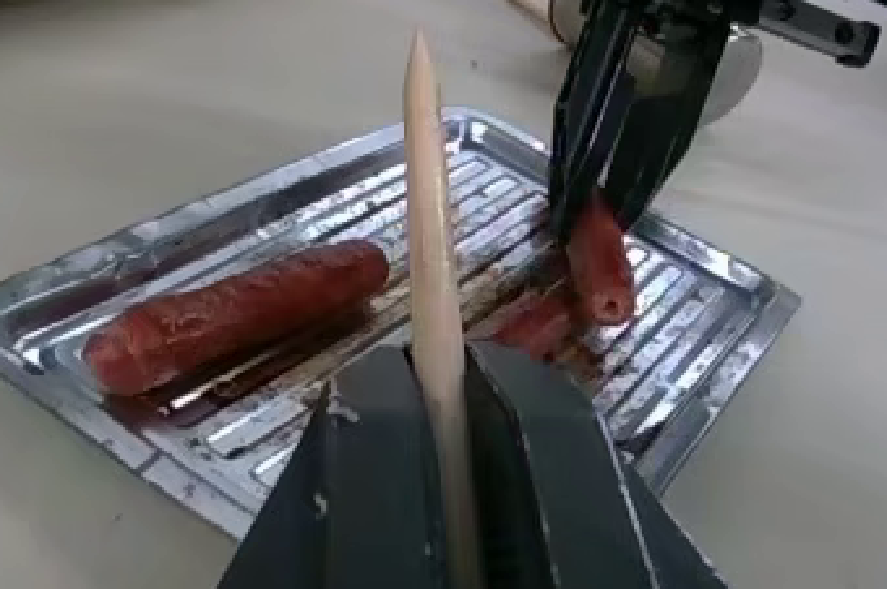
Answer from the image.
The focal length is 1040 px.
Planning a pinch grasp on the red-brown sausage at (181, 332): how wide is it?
1.7 cm
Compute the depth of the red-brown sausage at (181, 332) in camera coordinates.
22.1 cm
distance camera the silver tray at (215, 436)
21.3 cm
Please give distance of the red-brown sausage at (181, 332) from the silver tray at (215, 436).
2.4 cm
